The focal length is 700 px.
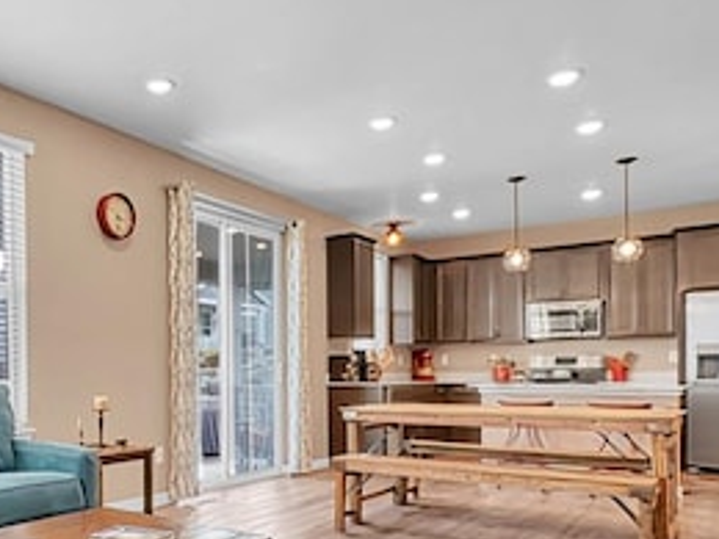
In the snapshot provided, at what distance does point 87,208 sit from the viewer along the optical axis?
14.8 ft

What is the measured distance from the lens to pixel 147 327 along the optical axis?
492cm

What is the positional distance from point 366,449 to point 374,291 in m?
1.82

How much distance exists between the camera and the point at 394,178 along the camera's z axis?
21.8ft

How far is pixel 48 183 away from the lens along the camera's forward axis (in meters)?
4.22

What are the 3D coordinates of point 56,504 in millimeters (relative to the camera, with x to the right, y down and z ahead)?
(-1437, 1119, 2992)

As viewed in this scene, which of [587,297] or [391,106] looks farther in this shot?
[587,297]

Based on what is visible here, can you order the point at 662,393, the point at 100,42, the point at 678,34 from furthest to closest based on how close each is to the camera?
1. the point at 662,393
2. the point at 678,34
3. the point at 100,42

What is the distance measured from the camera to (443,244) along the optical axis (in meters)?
9.53

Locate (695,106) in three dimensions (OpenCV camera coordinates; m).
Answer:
(1.99, -0.98, 5.42)

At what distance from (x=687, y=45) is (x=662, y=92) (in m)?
0.68

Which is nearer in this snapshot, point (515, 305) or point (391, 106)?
point (391, 106)

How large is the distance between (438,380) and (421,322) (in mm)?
777

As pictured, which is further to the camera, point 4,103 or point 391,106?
point 391,106

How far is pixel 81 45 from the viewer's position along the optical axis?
3.58 metres

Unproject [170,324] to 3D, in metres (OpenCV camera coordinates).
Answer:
(-1.45, 0.42, 5.11)

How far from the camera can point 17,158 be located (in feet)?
13.2

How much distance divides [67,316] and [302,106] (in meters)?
2.05

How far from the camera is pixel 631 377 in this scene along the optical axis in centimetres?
866

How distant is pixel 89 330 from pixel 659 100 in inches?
154

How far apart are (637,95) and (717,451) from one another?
4.14m

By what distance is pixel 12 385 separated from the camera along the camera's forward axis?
3.83 meters

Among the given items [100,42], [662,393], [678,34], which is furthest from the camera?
[662,393]
